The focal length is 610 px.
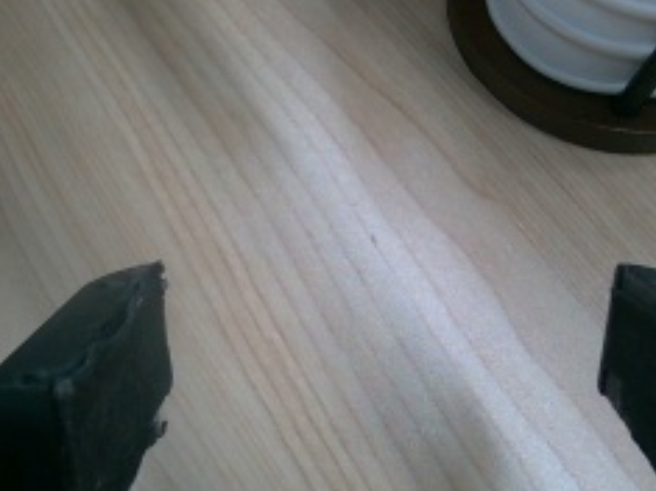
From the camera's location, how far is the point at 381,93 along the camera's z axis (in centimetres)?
18.9

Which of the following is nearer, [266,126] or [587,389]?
[587,389]

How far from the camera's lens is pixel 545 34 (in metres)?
0.164

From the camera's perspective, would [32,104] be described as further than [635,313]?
Yes

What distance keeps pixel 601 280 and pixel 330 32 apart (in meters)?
0.114

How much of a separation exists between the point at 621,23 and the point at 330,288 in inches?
3.82

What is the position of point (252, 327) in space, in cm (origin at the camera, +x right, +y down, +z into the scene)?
(-2.0, 2.2, 16.2)

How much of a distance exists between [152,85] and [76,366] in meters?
0.147

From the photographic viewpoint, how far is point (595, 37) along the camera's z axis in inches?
6.01

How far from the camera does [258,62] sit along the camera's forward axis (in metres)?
0.196

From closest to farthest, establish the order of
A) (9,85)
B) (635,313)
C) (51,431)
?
(51,431)
(635,313)
(9,85)

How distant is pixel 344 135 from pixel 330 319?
5.8 cm

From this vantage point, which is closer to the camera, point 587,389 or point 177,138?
point 587,389

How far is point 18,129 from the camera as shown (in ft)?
0.630

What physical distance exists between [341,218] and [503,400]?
6.5cm

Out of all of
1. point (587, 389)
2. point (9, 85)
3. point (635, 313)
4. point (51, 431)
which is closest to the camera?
point (51, 431)

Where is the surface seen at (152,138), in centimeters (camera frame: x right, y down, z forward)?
(-5.4, -3.3, 18.8)

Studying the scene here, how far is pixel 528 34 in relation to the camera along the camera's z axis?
16.9 cm

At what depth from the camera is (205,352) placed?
16.0 cm

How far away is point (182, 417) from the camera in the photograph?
0.154 metres

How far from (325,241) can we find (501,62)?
0.073 metres

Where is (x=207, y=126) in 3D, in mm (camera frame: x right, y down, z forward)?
(-37, -36, 188)

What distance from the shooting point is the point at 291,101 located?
0.190m
